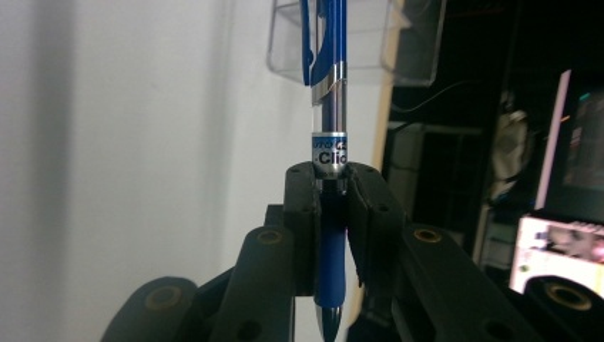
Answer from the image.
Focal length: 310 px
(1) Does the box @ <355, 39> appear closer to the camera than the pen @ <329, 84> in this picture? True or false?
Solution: false
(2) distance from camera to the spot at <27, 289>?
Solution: around 12.4 cm
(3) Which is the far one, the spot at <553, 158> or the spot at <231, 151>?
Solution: the spot at <553, 158>
